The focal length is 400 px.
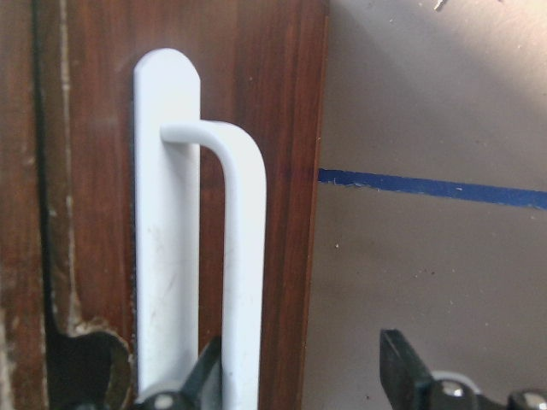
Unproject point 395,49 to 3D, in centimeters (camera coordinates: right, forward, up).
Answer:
(7.4, 24.2, 9.6)

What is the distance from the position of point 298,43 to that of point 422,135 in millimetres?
92

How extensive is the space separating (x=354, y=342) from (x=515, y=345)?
98mm

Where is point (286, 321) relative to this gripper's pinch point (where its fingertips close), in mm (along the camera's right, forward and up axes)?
(-4, 94, -16)

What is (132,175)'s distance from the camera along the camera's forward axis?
4.99 inches

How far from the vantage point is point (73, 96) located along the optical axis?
0.107 metres

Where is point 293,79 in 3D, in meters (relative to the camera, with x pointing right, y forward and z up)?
(0.011, 0.221, 0.071)

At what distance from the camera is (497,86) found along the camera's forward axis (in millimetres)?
219

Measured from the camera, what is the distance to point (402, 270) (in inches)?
10.05

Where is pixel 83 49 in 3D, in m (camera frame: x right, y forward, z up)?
(-0.052, 0.108, 0.043)

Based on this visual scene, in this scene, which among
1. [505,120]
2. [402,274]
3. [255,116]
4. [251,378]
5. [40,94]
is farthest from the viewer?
[402,274]

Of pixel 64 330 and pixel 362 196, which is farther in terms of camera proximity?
pixel 362 196

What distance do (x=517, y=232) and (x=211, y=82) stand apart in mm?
185

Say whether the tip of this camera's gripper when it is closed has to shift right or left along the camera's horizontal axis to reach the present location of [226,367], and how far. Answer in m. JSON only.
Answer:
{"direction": "left", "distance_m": 0.028}

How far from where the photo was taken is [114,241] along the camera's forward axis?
0.124 metres

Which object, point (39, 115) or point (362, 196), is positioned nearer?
point (39, 115)

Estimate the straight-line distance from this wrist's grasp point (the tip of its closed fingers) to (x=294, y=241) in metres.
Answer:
0.096

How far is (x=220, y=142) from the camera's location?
118mm

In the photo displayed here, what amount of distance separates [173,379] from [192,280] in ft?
0.118

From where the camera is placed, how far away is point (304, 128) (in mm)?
241

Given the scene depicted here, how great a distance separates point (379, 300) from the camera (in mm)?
265

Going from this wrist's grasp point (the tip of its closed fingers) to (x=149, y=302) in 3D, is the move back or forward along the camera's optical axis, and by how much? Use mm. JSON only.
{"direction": "back", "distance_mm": 28}

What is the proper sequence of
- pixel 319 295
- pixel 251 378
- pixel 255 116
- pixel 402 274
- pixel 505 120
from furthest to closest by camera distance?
pixel 319 295 > pixel 402 274 > pixel 505 120 > pixel 255 116 > pixel 251 378

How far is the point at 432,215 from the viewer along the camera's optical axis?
0.798 ft

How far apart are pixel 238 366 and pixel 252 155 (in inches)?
2.59

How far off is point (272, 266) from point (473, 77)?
156 mm

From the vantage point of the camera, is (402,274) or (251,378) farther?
(402,274)
